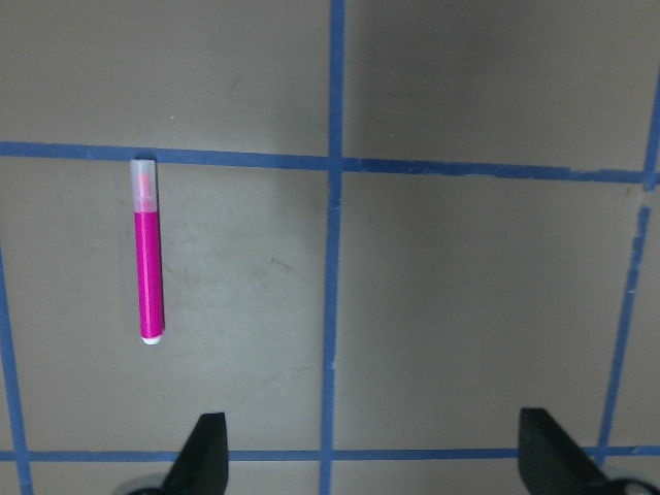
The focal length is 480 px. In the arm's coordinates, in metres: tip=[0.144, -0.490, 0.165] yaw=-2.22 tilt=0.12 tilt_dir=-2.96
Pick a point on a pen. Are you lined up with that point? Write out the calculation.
Pen: at (149, 253)
Going straight down, the gripper lands at: (328, 278)
Error right in the picture: about -0.125 m
Error up in the picture: about 0.023 m
Picture right, in the arm's axes = (cos(yaw), sin(yaw)) = (cos(-2.22), sin(-2.22)) = (-0.605, -0.797)
Picture up, in the arm's axes = (-sin(yaw), cos(yaw)) = (0.797, -0.605)
Move = error right * picture right + error up * picture up = -0.125 * (-0.605, -0.797) + 0.023 * (0.797, -0.605) = (0.094, 0.086) m
Goal = tip + move = (0.144, -0.490) + (0.094, 0.086) = (0.238, -0.404) m
Distance to move = sqrt(0.094^2 + 0.086^2) = 0.127 m
Lined up (within 0.02 m)? 0.127 >= 0.02, so no
